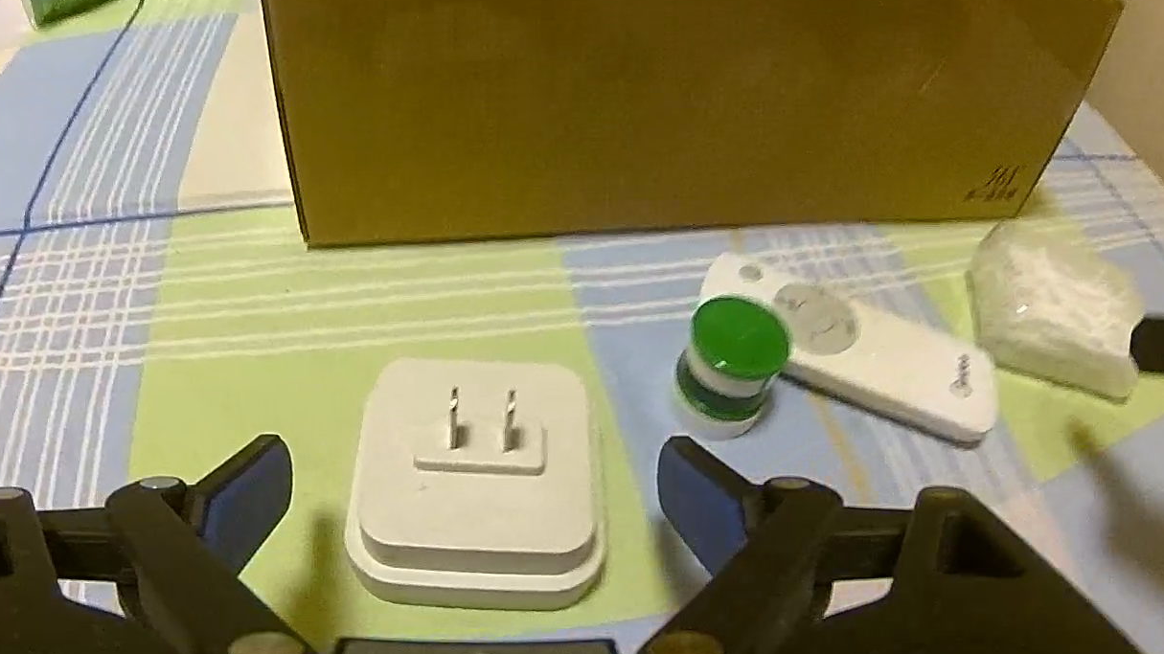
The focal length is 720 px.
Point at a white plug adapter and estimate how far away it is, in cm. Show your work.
Position in the image: (476, 500)
Endpoints: (354, 479), (599, 489)
Size in the image = √((599 - 354)² + (489 - 479)²) = 245 px
Real size ≈ 5.8 cm
Depth = focal length · real size / size in the image = 720 · 5.8 / 245 = 17.0 cm
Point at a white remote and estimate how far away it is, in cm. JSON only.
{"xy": [880, 361], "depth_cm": 20.7}
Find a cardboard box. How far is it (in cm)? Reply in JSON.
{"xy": [545, 7], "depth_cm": 19.0}
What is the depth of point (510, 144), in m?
0.23
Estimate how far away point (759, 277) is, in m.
0.23
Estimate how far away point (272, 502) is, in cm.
12.7
